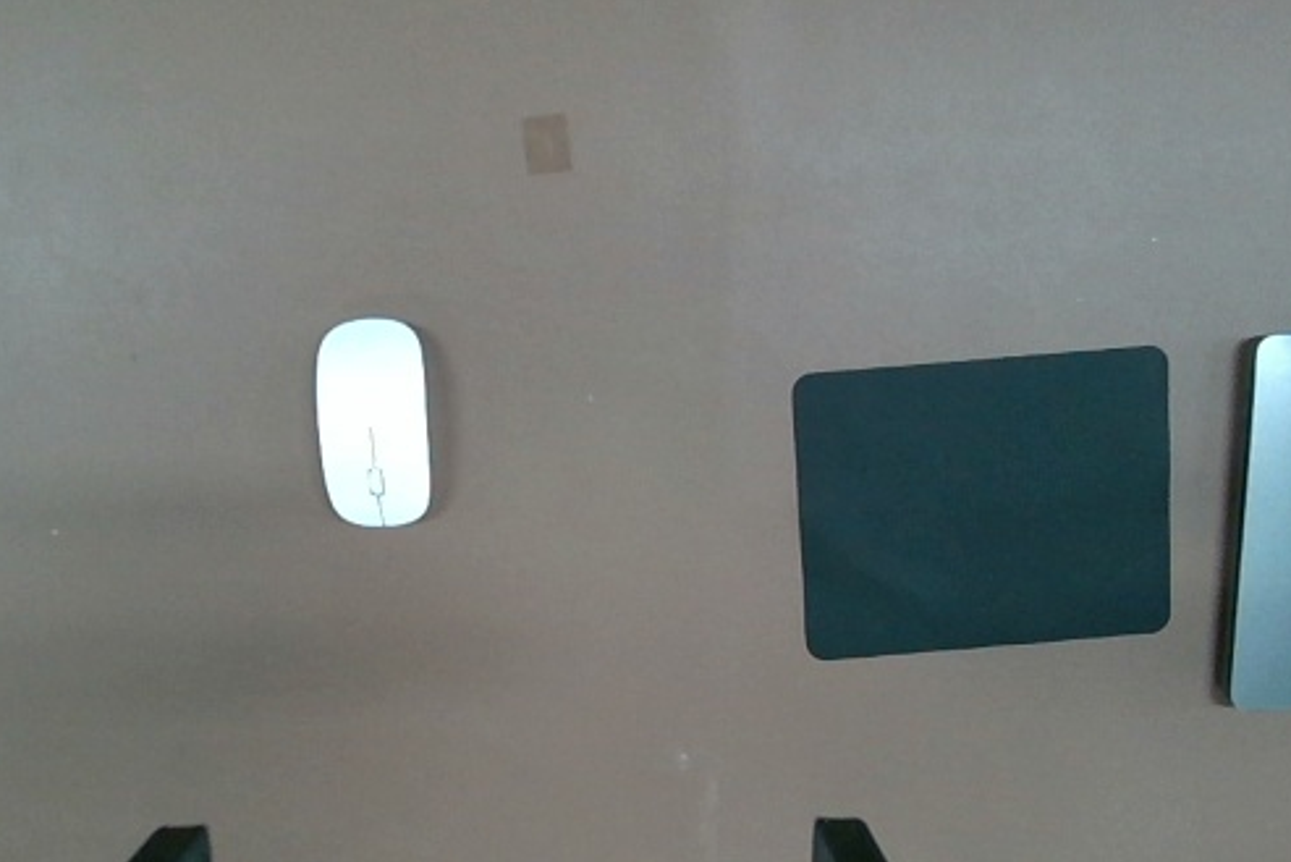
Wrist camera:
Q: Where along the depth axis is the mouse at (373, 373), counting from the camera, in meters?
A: 0.541 m
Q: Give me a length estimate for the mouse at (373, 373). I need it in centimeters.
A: 11.2 cm
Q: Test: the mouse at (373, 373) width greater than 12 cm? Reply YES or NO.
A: NO
